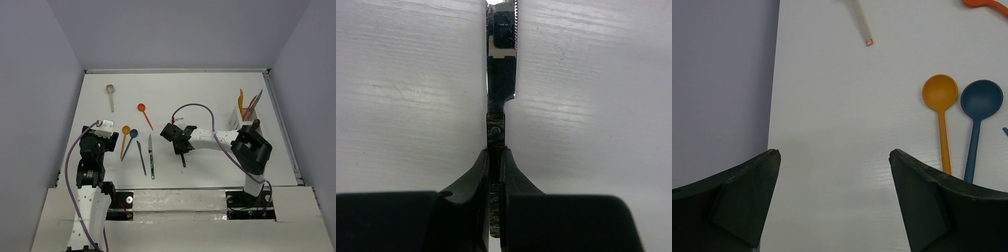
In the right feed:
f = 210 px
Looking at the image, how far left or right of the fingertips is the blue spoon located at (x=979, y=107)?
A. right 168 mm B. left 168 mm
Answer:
A.
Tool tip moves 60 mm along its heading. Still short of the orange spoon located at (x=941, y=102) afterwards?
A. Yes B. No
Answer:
A.
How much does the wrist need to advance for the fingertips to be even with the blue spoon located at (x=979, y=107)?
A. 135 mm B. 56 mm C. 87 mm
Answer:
C.
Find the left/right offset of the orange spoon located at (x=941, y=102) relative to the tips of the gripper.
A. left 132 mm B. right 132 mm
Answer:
B.
